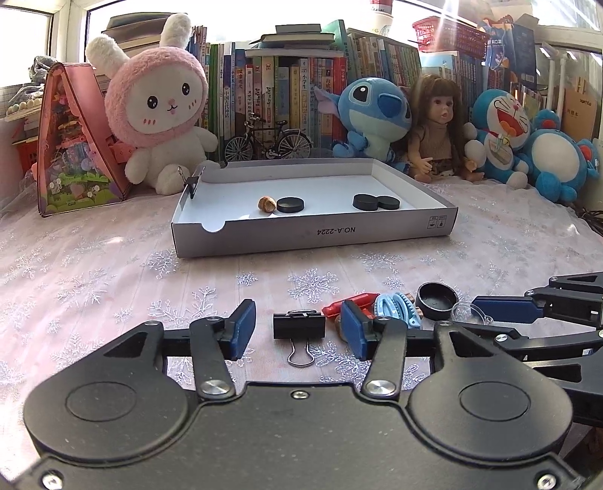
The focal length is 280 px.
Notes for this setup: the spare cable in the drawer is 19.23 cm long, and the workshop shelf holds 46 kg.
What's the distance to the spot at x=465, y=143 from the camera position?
around 52.1 cm

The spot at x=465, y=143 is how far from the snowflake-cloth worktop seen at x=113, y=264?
around 66.5 cm

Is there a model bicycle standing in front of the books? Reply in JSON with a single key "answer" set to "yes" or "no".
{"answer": "yes"}

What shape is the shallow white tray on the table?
Rectangular

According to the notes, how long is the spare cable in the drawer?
The spare cable in the drawer is 19.23 cm long.

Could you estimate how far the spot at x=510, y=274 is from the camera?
around 23.6 cm

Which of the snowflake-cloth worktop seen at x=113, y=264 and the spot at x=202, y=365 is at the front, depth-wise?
the spot at x=202, y=365

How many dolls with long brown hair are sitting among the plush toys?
Just one

